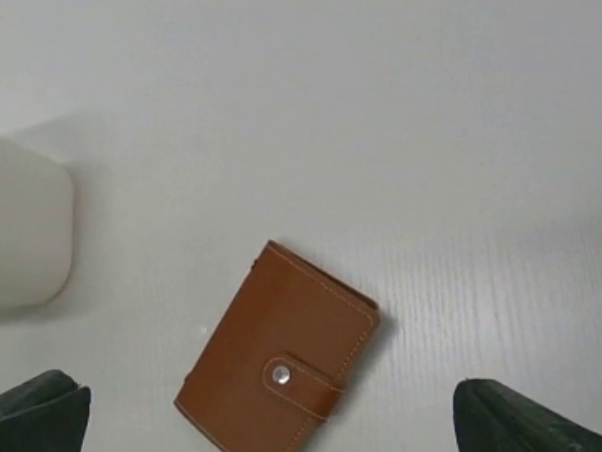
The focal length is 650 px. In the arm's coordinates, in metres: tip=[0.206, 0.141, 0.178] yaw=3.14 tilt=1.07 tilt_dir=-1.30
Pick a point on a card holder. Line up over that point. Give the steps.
Card holder: pixel (267, 383)
Spot straight below the gripper: (454, 398)
Error right in the image: about -0.087 m
Error up in the image: about 0.007 m
Image right, in the arm's axes = (cos(yaw), sin(yaw)) = (cos(3.14), sin(3.14)) = (-1.000, 0.002)
Image up, in the arm's axes = (-sin(yaw), cos(yaw)) = (-0.002, -1.000)
Move = error right * image right + error up * image up = -0.087 * (-1.000, 0.002) + 0.007 * (-0.002, -1.000) = (0.087, -0.007) m
Goal = tip + move = (0.206, 0.141) + (0.087, -0.007) = (0.293, 0.134) m
Distance to move = sqrt(0.087^2 + (-0.007)^2) = 0.087 m
Lined up before the move (within 0.02 m)? 0.087 >= 0.02, so no
